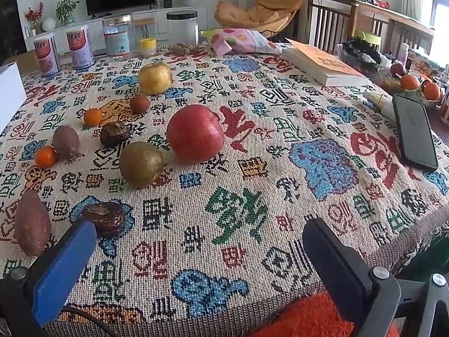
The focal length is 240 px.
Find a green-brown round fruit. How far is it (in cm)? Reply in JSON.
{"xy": [142, 161], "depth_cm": 24.2}
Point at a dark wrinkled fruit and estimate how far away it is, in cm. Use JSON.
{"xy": [106, 215], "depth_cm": 20.8}
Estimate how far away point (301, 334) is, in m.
0.114
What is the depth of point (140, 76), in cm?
42.3
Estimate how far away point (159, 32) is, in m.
2.667
